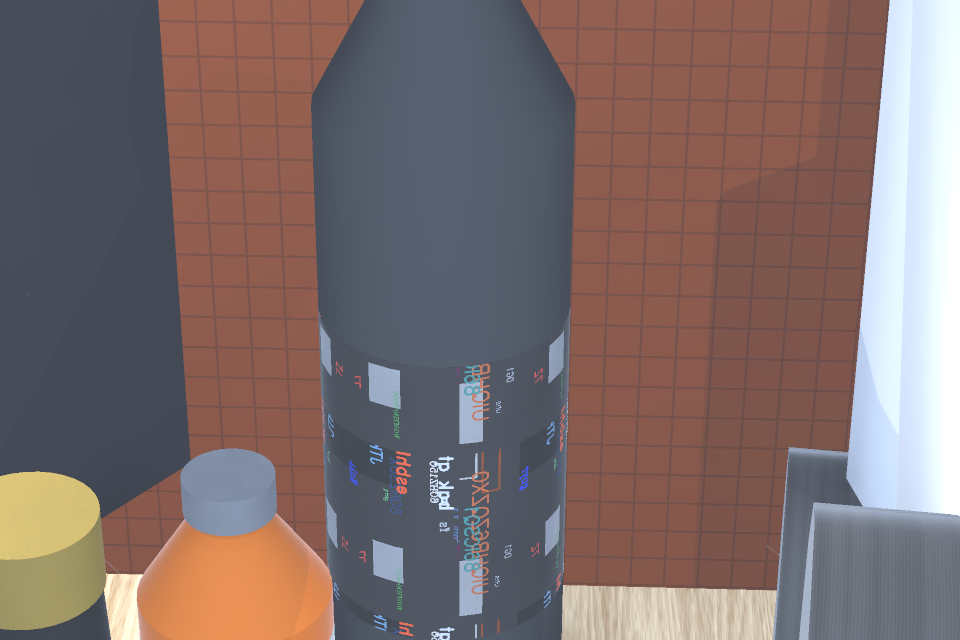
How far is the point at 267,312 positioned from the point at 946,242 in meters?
0.562

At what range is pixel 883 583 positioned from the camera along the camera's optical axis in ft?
1.235

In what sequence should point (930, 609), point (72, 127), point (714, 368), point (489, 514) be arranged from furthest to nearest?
point (714, 368) → point (489, 514) → point (72, 127) → point (930, 609)

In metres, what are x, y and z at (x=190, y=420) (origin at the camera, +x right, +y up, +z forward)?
(-0.123, -0.043, 1.010)

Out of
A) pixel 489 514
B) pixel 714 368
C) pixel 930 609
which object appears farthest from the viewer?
pixel 714 368

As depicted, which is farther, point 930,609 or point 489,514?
point 489,514

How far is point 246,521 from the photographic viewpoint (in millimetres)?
746

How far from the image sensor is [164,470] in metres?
0.824

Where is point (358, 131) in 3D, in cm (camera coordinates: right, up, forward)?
(-3.9, 6.0, 76.4)

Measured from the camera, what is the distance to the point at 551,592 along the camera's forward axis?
2.862 feet

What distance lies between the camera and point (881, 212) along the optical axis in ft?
2.086

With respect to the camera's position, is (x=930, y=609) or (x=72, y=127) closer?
(x=930, y=609)

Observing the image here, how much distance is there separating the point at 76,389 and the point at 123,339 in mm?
24

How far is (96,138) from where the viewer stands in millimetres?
744

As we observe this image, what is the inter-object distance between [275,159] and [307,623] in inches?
9.72

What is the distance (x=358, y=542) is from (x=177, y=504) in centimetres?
20.6

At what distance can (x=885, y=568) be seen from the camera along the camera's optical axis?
0.380 m

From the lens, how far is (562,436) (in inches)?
33.31

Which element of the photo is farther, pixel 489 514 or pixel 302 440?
pixel 302 440

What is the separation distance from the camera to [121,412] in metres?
0.796

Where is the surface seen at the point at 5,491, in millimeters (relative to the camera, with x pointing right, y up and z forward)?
(-95, -34, 477)

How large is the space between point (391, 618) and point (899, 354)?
0.280 meters

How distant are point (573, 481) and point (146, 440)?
0.852 ft
